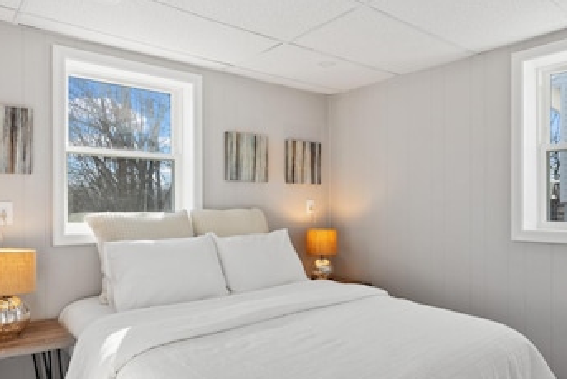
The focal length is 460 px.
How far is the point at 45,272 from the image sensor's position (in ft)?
9.51

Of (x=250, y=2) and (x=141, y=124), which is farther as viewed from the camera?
(x=141, y=124)

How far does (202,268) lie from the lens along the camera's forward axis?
9.22ft

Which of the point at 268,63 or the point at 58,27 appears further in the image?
the point at 268,63

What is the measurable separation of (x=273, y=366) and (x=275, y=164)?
246 centimetres

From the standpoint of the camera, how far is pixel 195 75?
3.57 meters

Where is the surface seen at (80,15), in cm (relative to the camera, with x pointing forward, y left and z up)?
(272, 111, 96)

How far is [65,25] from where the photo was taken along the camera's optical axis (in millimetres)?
2876

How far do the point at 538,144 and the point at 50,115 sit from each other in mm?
3140

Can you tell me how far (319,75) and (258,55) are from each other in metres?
0.65

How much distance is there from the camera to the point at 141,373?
169 centimetres

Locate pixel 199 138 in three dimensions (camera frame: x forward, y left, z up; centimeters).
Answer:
(354, 62, 38)

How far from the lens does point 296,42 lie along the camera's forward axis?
3028mm

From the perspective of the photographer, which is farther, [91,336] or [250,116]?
[250,116]

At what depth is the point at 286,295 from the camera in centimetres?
266

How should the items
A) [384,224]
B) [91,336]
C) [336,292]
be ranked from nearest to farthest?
[91,336], [336,292], [384,224]

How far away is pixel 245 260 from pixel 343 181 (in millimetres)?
1538

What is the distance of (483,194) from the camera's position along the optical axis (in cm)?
308

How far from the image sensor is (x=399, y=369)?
1.62 metres

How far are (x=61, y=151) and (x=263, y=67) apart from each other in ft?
4.97

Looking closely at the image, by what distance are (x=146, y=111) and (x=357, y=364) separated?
2.54 m

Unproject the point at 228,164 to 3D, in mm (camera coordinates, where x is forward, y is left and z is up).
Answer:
(3681, 412, 187)

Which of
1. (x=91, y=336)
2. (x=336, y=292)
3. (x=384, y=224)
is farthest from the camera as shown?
(x=384, y=224)
